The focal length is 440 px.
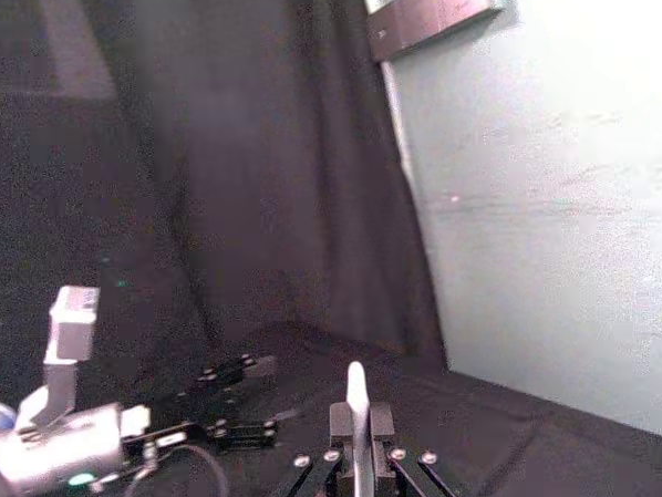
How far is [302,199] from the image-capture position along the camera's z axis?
0.894 m

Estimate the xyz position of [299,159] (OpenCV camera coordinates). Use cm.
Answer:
(-6.3, -17.7, 87.6)

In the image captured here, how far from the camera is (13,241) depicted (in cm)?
67.6

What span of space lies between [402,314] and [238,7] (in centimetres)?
69.1

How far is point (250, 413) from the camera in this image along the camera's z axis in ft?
1.997

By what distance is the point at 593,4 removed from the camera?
583 millimetres

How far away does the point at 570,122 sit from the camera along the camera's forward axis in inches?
25.62

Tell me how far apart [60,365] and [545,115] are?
0.705 metres

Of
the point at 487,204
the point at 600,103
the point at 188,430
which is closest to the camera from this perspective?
the point at 188,430

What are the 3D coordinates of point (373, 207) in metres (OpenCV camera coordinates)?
(0.089, -0.086, 0.915)

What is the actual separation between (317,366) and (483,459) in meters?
0.314

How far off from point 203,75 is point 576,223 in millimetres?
683

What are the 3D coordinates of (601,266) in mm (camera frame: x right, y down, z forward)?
(425, 28, 680)

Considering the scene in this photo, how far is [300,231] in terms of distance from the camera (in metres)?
0.907

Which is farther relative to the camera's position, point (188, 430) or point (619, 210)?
point (619, 210)

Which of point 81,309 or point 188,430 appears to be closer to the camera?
point 81,309

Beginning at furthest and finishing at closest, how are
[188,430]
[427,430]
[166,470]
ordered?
[166,470] > [427,430] > [188,430]

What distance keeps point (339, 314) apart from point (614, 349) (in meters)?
0.513

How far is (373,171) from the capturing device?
2.945ft

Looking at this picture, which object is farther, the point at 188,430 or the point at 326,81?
the point at 326,81

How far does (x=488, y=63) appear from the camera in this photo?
718 millimetres

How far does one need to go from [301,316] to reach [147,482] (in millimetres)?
485

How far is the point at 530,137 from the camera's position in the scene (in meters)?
0.704
